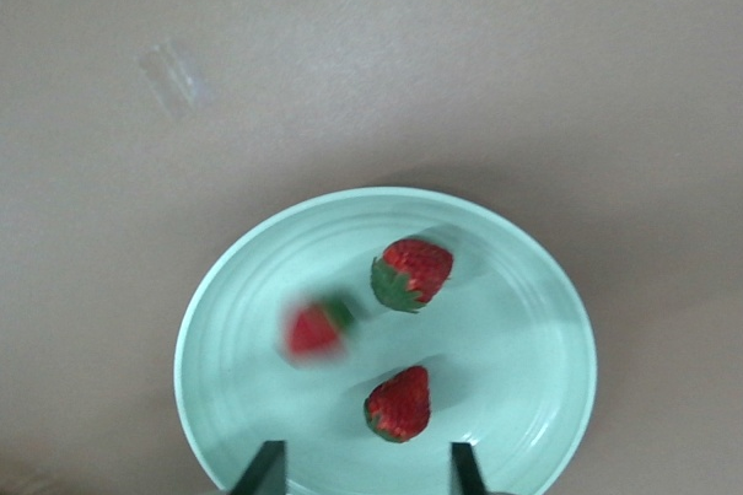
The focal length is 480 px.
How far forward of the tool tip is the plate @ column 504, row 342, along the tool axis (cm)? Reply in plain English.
The approach depth from the fingertips to the plate @ column 504, row 342 is about 7.7cm.

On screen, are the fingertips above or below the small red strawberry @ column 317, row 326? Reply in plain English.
In the picture, the fingertips are below the small red strawberry @ column 317, row 326.

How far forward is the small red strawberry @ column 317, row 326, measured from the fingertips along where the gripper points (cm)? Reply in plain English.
The remaining forward travel before the fingers are even with the small red strawberry @ column 317, row 326 is 6.4cm.

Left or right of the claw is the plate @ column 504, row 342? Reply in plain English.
With respect to the fingers, the plate @ column 504, row 342 is located on the right.

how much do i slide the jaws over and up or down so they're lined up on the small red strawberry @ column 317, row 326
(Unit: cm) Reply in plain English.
Pointing the fingers straight at the small red strawberry @ column 317, row 326 calls for a shift of 2.7cm left and 3.8cm up.

